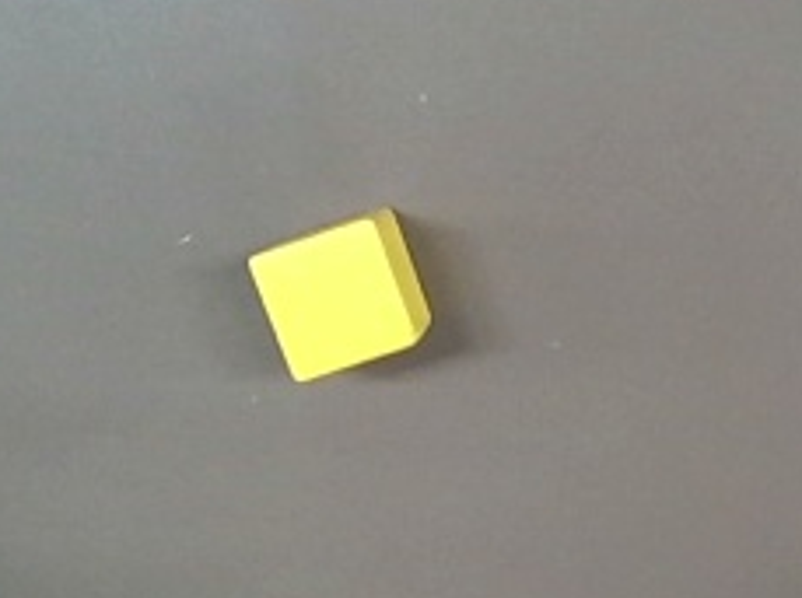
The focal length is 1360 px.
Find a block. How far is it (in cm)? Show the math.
Position in the image: (344, 305)
Edge pixels: (319, 231), (365, 363)
Size in the image = sqrt((365 - 319)^2 + (363 - 231)^2) = 140 px
Actual size: about 5.1 cm
Depth = focal length * actual size / size in the image = 1360 * 5.1 / 140 = 49.5 cm
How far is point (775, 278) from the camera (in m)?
0.54
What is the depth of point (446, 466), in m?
0.56
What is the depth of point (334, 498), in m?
0.57
